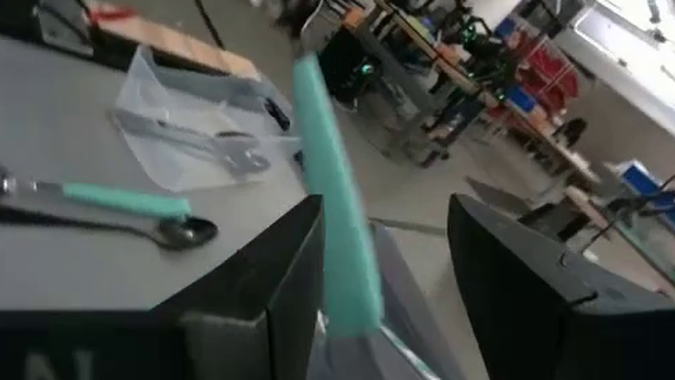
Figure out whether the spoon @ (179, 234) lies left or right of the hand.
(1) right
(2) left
2

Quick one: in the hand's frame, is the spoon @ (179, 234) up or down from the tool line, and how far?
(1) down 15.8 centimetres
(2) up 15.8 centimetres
1

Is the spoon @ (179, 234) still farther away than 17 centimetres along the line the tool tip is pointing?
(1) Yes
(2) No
1

